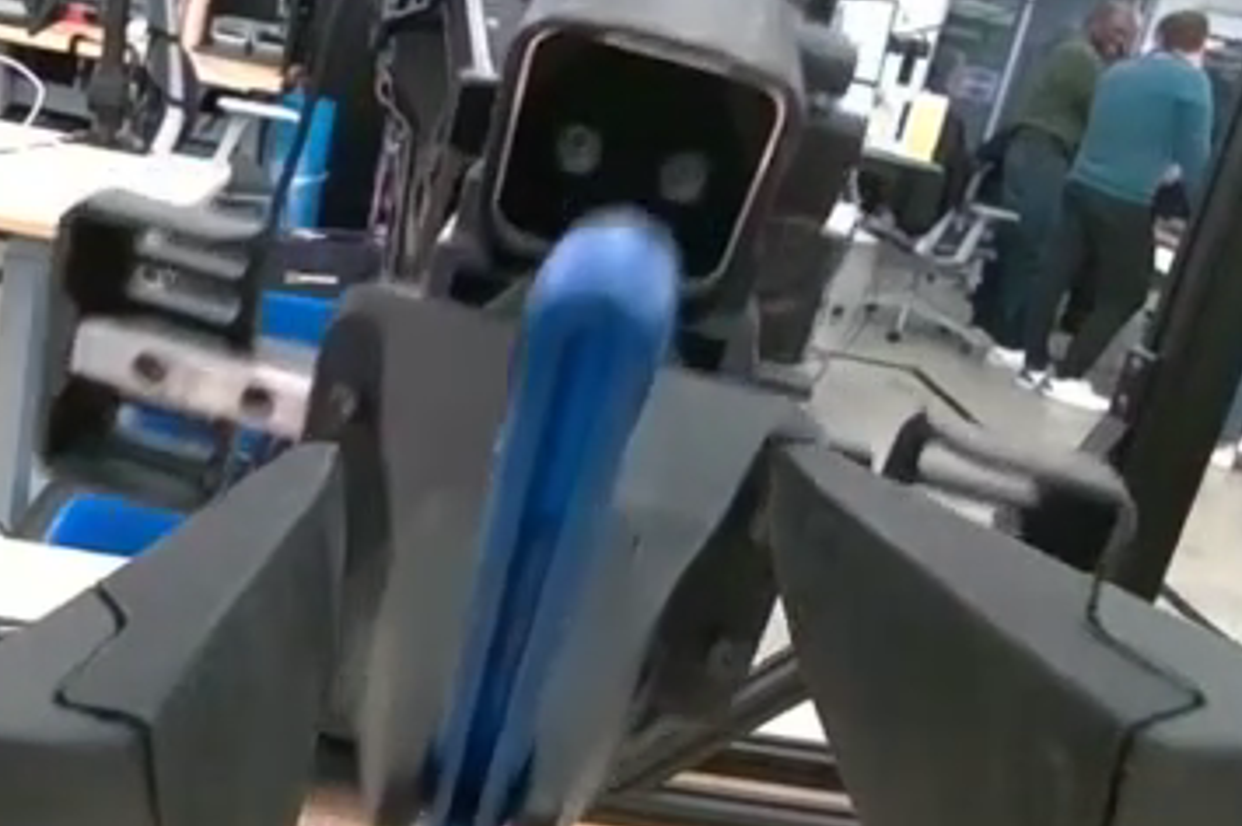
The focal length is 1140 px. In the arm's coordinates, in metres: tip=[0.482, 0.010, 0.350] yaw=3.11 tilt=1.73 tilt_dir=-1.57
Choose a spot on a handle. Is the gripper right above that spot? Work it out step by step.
Handle: pixel (558, 474)
Spot straight below the gripper: (501, 775)
Offset right in the picture ≈ -0.004 m
Offset up in the picture ≈ -0.020 m (as if seen from straight overhead; perspective puts the point's pixel above the landing spot)
Picture right, in the arm's axes = (cos(yaw), sin(yaw)) = (cos(3.11), sin(3.11)) = (-1.000, 0.032)
Picture up, in the arm's axes = (-sin(yaw), cos(yaw)) = (-0.032, -1.000)
Move = offset right × picture right + offset up × picture up = -0.004 × (-1.000, 0.032) + (-0.020) × (-0.032, -1.000) = (0.005, 0.020) m
New position = tip + move = (0.482, 0.010) + (0.005, 0.020) = (0.487, 0.030) m
Length of the move = √(0.005² + 0.020²) = 0.021 m
Lined up (within 0.02 m)? 0.021 ≥ 0.02, so no
